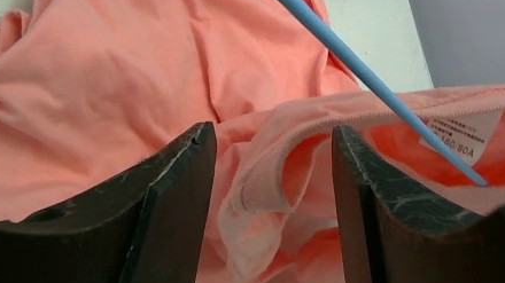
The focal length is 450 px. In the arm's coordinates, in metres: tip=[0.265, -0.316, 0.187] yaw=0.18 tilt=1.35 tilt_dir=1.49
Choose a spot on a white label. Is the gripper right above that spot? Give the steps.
White label: pixel (466, 135)
Going straight down, the gripper lands at: (56, 176)
Offset right in the picture ≈ 0.061 m
Offset up in the picture ≈ 0.003 m
Picture right, in the arm's axes = (cos(yaw), sin(yaw)) = (cos(0.18), sin(0.18)) = (0.984, 0.179)
Picture up, in the arm's axes = (-sin(yaw), cos(yaw)) = (-0.179, 0.984)
Move = offset right × picture right + offset up × picture up = 0.061 × (0.984, 0.179) + 0.003 × (-0.179, 0.984) = (0.059, 0.014) m
Target = tip + move = (0.265, -0.316) + (0.059, 0.014) = (0.324, -0.302) m
Distance to move = √(0.059² + 0.014²) = 0.061 m
Lined up (within 0.02 m)? 0.061 ≥ 0.02, so no
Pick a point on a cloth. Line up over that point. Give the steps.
Cloth: pixel (150, 38)
Going straight down, the gripper lands at: (56, 176)
Offset right in the picture ≈ 0.039 m
Offset up in the picture ≈ 0.095 m
Picture right, in the arm's axes = (cos(yaw), sin(yaw)) = (cos(0.18), sin(0.18)) = (0.984, 0.179)
Picture up, in the arm's axes = (-sin(yaw), cos(yaw)) = (-0.179, 0.984)
Move = offset right × picture right + offset up × picture up = 0.039 × (0.984, 0.179) + 0.095 × (-0.179, 0.984) = (0.021, 0.100) m
Target = tip + move = (0.265, -0.316) + (0.021, 0.100) = (0.286, -0.216) m
Distance to move = √(0.021² + 0.100²) = 0.102 m
Lined up before the move (within 0.02 m)? 0.102 ≥ 0.02, so no
